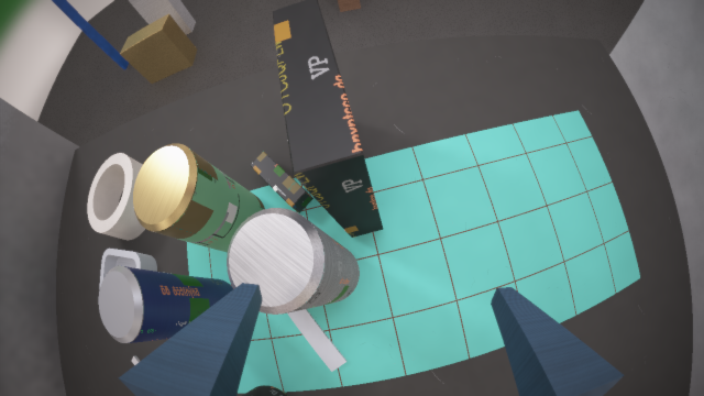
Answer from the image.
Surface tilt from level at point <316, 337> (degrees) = 1
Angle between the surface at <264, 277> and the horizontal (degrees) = 0
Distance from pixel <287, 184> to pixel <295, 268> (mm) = 148
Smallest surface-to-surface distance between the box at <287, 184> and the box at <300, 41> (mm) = 28
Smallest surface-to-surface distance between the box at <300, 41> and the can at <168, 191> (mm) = 77
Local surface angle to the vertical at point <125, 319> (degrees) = 90
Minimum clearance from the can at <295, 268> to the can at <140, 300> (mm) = 70
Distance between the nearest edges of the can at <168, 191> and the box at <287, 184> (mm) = 18
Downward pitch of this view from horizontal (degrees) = 71
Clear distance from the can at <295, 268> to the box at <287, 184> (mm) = 39
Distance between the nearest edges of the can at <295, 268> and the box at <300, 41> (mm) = 11
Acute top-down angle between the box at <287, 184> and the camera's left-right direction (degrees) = 43
